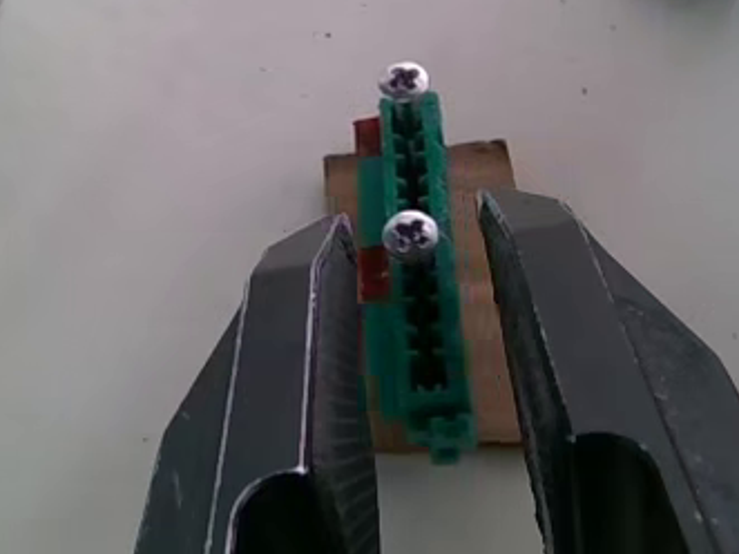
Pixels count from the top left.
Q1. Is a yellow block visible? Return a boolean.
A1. false

